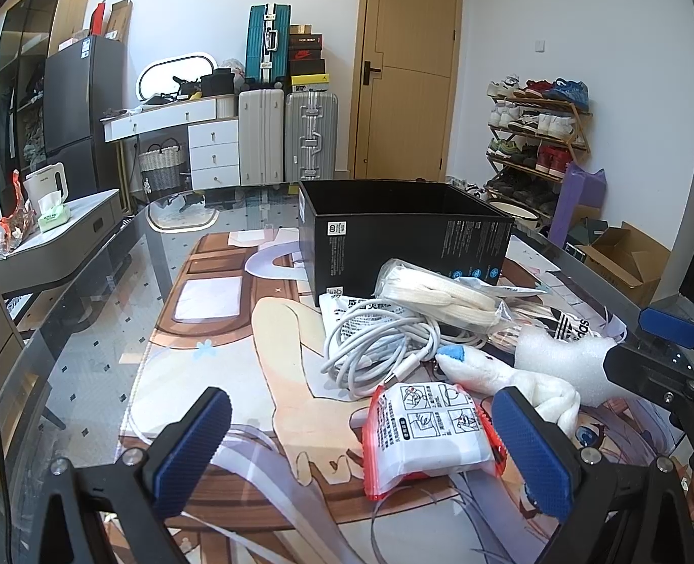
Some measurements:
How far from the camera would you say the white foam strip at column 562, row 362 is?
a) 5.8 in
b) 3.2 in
a)
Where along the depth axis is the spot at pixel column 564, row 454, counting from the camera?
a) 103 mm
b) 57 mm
b)
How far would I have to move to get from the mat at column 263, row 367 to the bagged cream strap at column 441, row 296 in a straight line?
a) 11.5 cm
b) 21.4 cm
a)
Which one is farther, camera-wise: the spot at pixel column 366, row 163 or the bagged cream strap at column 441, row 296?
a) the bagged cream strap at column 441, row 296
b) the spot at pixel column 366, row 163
b)
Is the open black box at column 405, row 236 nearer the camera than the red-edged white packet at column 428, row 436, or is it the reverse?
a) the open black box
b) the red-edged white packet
b)
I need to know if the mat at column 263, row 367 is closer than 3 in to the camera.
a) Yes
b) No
b)
